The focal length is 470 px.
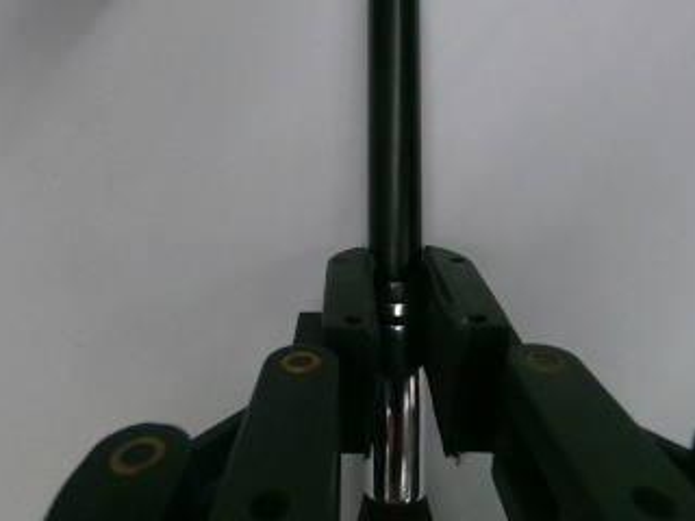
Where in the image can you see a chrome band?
(394, 311)

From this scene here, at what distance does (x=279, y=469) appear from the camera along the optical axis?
0.050 m

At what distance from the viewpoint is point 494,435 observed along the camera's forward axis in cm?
7.6

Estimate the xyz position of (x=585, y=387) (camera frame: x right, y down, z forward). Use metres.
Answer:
(0.032, 0.017, 0.064)

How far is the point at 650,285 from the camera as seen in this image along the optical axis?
0.110 m

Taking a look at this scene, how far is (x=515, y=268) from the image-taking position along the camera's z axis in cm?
11.1

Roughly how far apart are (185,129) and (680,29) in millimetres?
120

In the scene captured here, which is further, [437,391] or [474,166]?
[474,166]

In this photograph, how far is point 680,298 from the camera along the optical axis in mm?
110

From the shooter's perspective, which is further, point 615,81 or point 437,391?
point 615,81

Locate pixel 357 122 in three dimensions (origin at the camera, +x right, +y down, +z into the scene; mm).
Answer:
(2, -33, 112)

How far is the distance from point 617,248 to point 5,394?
15.0 cm

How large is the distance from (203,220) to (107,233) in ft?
0.077

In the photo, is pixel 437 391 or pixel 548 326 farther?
pixel 548 326

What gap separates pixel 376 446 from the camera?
87 mm

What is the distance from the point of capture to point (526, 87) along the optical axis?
111mm

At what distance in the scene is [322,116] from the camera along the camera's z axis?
0.112 meters

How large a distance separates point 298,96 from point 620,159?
0.078m
